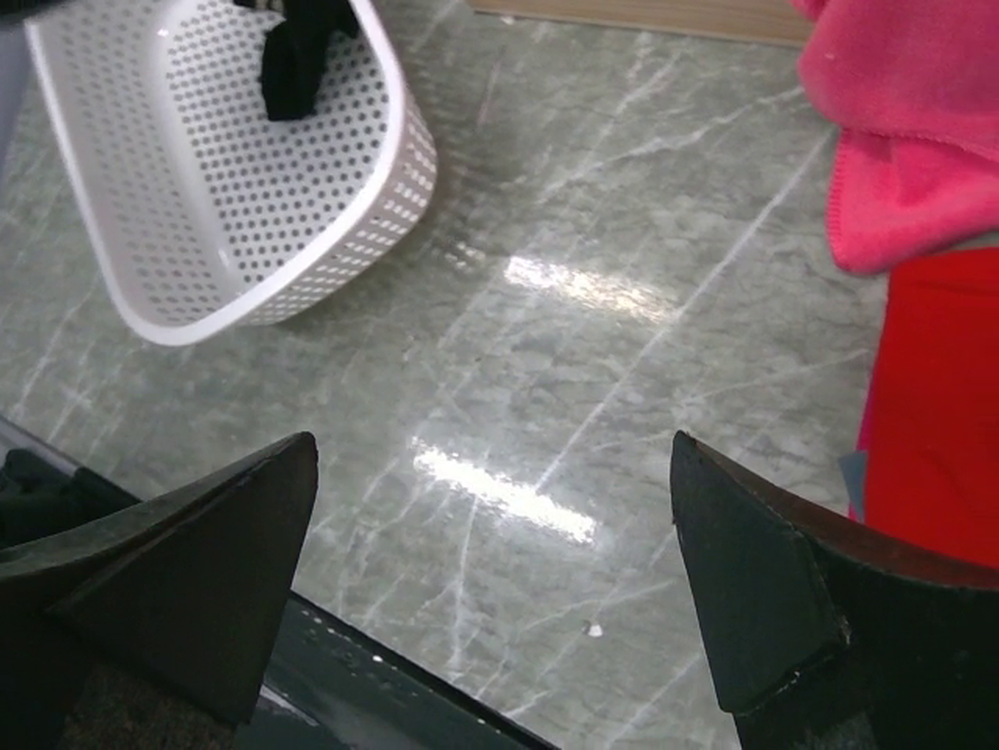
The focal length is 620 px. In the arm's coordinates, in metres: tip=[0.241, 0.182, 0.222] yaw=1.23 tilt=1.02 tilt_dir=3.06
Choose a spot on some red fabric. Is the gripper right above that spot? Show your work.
Red fabric: at (931, 492)
Where the gripper would land: (655, 438)
Gap right in the image ≈ 0.122 m
Gap up in the image ≈ -0.023 m
Image right, in the arm's axes = (cos(yaw), sin(yaw)) = (cos(1.23), sin(1.23)) = (0.334, 0.942)
Image up, in the arm's axes = (-sin(yaw), cos(yaw)) = (-0.942, 0.334)
Move = gap right × image right + gap up × image up = 0.122 × (0.334, 0.942) + (-0.023) × (-0.942, 0.334) = (0.062, 0.107) m
Goal = tip + move = (0.241, 0.182) + (0.062, 0.107) = (0.303, 0.289) m
Length of the move = √(0.062² + 0.107²) = 0.124 m
Lined up (within 0.02 m)? 0.124 ≥ 0.02, so no
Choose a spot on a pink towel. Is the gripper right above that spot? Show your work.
Pink towel: at (899, 71)
Where the gripper would land: (655, 438)
Gap right in the image ≈ 0.116 m
Gap up in the image ≈ 0.151 m
Image right, in the arm's axes = (cos(yaw), sin(yaw)) = (cos(1.23), sin(1.23)) = (0.334, 0.942)
Image up, in the arm's axes = (-sin(yaw), cos(yaw)) = (-0.942, 0.334)
Move = gap right × image right + gap up × image up = 0.116 × (0.334, 0.942) + 0.151 × (-0.942, 0.334) = (-0.103, 0.160) m
Goal = tip + move = (0.241, 0.182) + (-0.103, 0.160) = (0.138, 0.342) m
Length of the move = √((-0.103)² + 0.160²) = 0.190 m
Lined up (within 0.02 m)? 0.190 ≥ 0.02, so no
